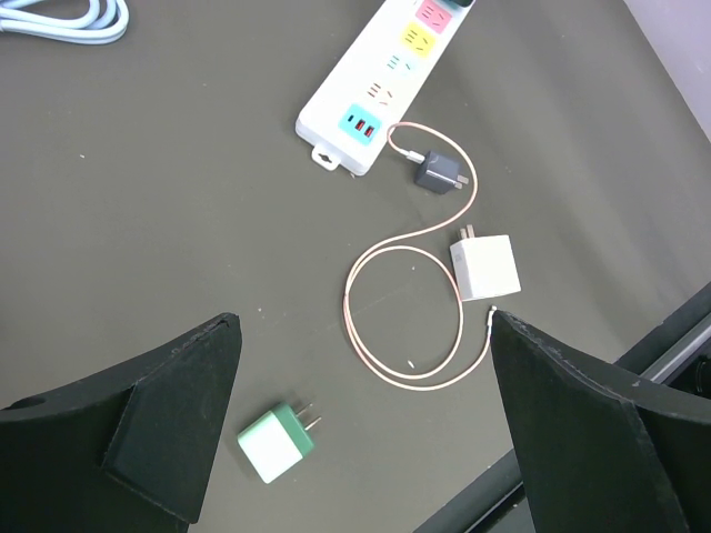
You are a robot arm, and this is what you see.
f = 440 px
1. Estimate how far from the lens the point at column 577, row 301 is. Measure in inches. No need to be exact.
Around 18 inches
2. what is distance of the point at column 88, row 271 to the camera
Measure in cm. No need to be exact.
Around 33 centimeters
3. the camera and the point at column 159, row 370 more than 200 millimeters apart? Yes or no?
No
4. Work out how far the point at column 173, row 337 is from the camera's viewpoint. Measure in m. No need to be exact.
Around 0.34 meters
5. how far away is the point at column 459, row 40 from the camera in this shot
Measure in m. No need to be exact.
Around 0.50 meters
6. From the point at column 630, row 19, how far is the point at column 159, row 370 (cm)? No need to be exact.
Around 77 centimeters
